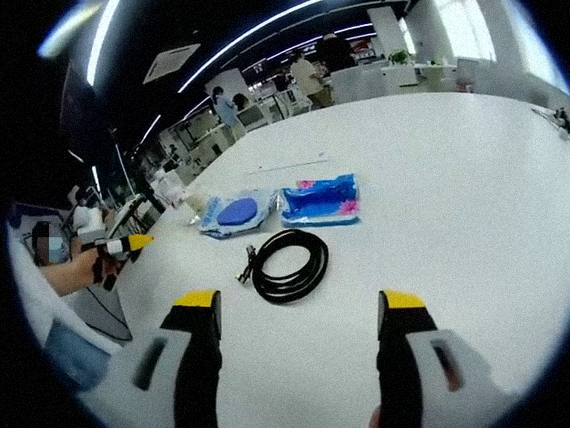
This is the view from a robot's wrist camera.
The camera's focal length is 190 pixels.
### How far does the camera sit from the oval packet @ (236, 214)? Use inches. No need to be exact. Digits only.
15

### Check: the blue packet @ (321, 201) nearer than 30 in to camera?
Yes.

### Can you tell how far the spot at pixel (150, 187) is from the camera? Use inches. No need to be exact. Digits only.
29

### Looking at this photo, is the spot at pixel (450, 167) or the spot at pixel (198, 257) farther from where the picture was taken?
spot at pixel (198, 257)

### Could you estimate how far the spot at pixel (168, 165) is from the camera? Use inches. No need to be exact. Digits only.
168

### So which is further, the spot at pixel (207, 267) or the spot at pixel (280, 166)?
spot at pixel (280, 166)

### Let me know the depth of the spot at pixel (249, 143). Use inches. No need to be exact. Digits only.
36

